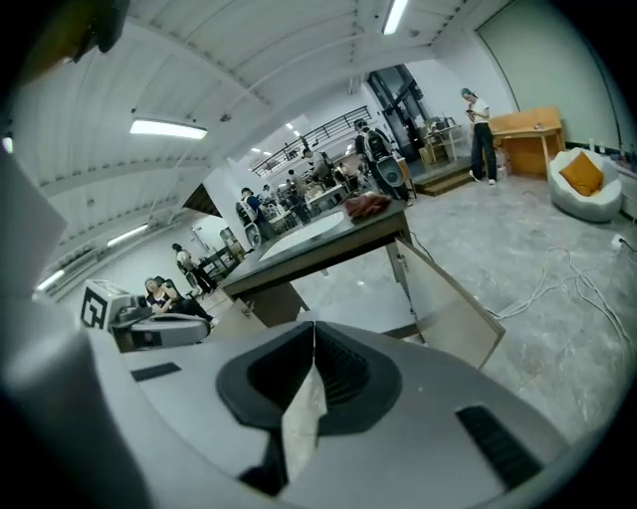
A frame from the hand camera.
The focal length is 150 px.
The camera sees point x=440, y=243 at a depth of 118.5 cm.
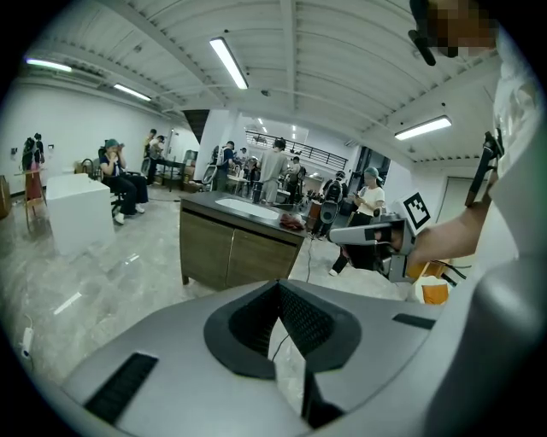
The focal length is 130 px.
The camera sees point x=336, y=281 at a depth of 153.7 cm.
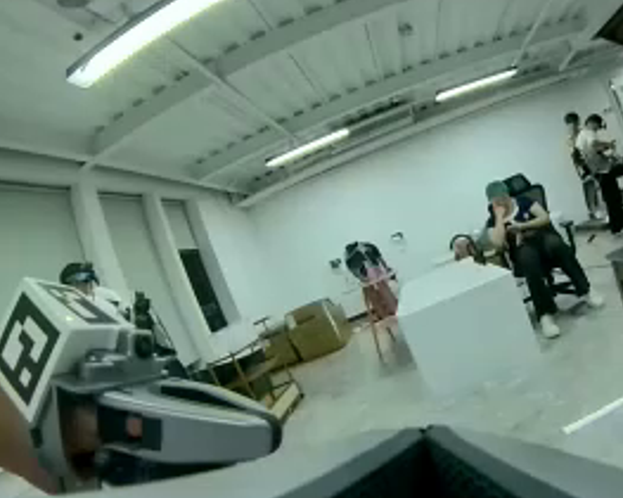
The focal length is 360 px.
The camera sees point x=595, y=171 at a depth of 327.4 cm.
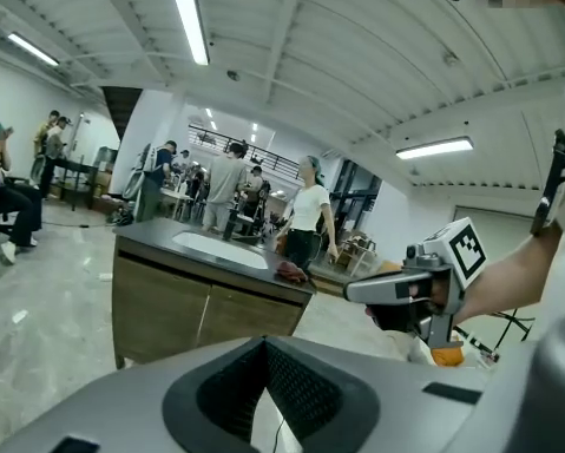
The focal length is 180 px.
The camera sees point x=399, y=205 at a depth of 423.0 cm.
